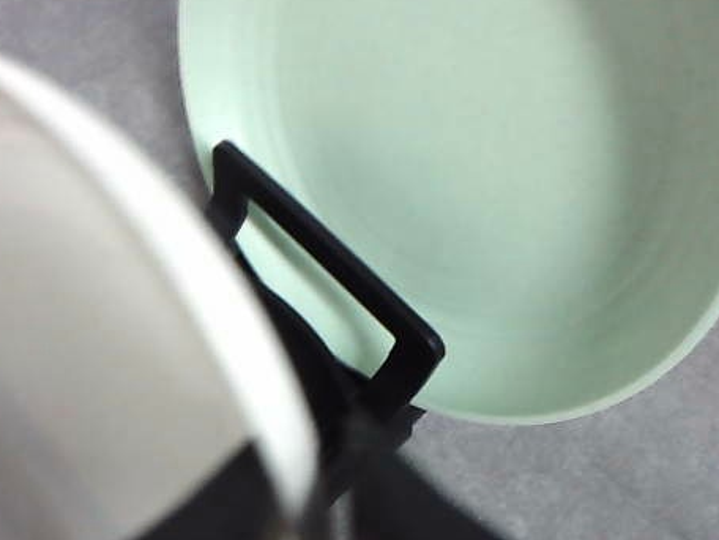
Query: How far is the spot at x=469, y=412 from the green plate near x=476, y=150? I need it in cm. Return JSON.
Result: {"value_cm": 8.9}
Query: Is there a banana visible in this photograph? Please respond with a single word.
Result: No
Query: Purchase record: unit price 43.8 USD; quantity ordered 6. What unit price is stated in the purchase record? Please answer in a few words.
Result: 43.8 USD
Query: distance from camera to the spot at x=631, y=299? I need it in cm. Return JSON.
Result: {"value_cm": 20.2}
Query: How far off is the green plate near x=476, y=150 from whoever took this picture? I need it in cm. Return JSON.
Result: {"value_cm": 22.8}
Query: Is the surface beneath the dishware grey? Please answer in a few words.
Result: Yes, it is grey.
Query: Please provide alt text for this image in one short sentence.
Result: A black gripper reaches over the rim of a pale green round dish on a grey surface, with a blurred white object in the foreground.
